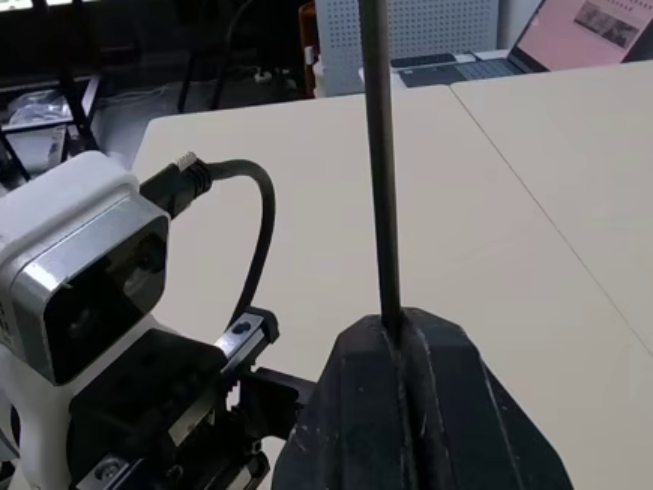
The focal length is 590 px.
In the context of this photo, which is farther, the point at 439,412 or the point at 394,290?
the point at 394,290

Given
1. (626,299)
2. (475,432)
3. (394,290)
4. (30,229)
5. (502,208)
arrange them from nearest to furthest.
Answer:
(475,432), (394,290), (30,229), (626,299), (502,208)

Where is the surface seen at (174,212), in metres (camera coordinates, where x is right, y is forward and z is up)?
(-0.045, 0.178, 0.009)

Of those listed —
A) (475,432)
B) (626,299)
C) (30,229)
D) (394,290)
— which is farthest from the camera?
(626,299)

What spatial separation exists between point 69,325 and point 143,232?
1.09 inches

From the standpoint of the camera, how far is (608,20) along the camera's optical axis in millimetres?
1003

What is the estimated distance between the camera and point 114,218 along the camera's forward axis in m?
0.141

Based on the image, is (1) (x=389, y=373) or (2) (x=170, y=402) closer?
(1) (x=389, y=373)

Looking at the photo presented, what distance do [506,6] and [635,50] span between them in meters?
0.635

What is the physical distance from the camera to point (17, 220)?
129mm

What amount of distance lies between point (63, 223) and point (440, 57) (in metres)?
1.248

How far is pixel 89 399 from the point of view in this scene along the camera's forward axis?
16.0 cm

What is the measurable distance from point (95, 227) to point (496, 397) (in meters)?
0.103

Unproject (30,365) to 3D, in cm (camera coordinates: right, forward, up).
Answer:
(-7.3, 14.5, -3.0)

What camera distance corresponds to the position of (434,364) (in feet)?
0.240

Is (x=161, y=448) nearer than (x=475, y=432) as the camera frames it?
No

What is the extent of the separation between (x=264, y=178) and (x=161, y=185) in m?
0.092

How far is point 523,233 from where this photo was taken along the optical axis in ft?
1.559

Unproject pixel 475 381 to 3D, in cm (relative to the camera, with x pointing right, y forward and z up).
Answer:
(1.8, 7.1, -1.7)

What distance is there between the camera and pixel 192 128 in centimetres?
73.0

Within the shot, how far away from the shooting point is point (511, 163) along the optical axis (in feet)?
1.900

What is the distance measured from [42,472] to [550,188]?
477mm

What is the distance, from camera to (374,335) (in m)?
0.084
